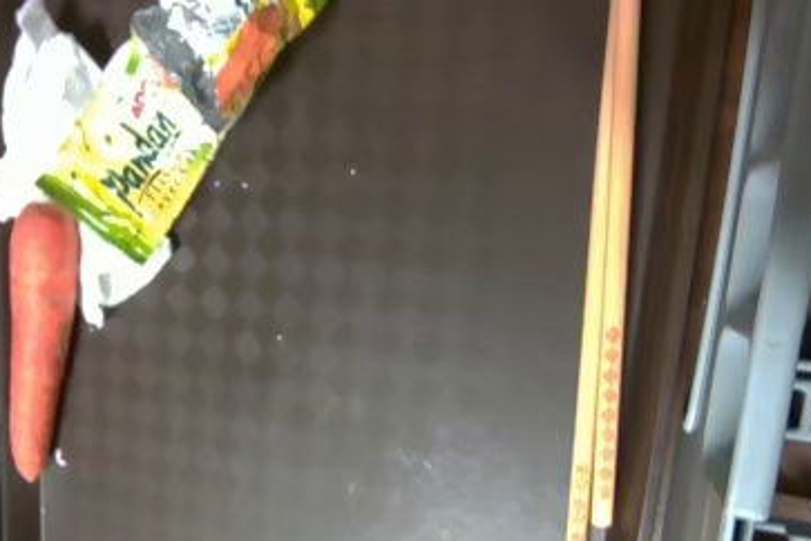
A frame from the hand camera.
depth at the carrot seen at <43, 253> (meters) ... 0.315
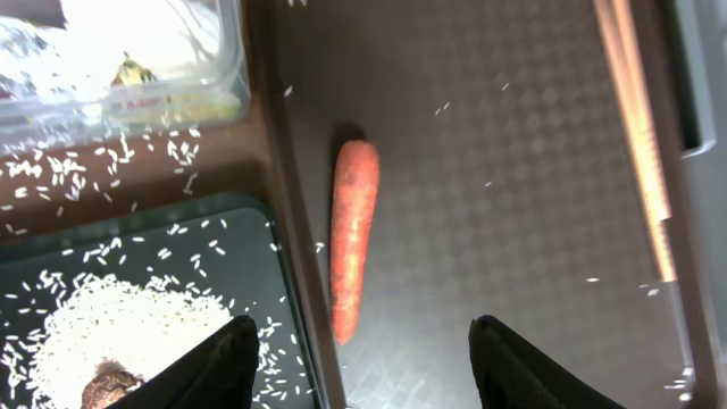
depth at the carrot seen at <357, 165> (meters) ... 0.232
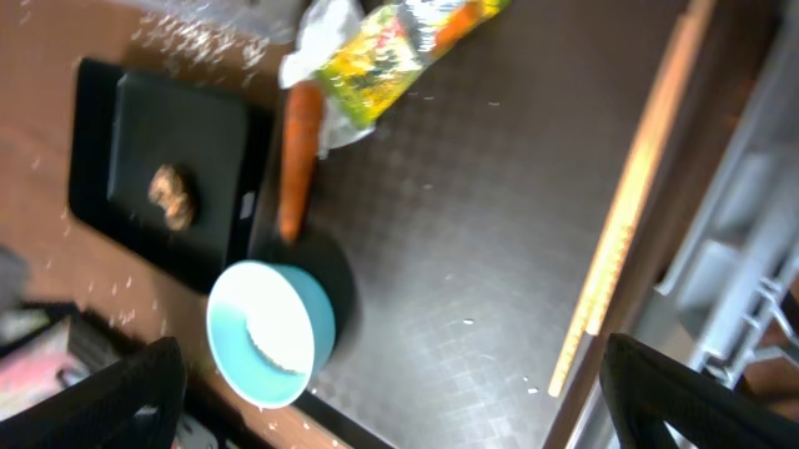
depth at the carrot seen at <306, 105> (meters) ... 0.317
